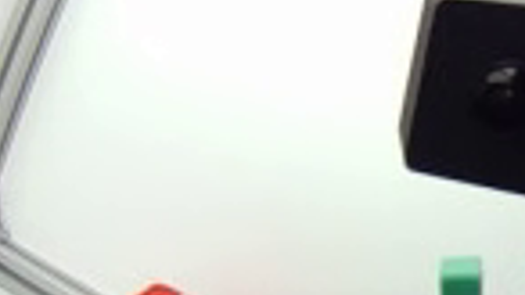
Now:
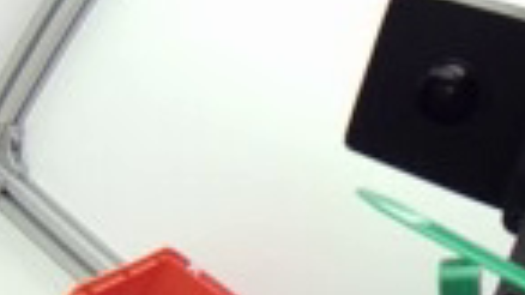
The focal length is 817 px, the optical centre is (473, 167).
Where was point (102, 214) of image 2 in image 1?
[92, 263]
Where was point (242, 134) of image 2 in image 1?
[211, 158]
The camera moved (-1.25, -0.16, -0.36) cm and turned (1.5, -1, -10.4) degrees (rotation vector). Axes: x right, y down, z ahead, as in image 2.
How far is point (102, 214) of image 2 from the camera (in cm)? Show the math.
Same point in image 1: (92, 263)
Lens distortion: too large to triangulate
Depth by eye ≈ 81.8 cm
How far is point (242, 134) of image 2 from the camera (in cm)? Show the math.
Same point in image 1: (211, 158)
Lens distortion: too large to triangulate
Depth by eye ≈ 80.9 cm
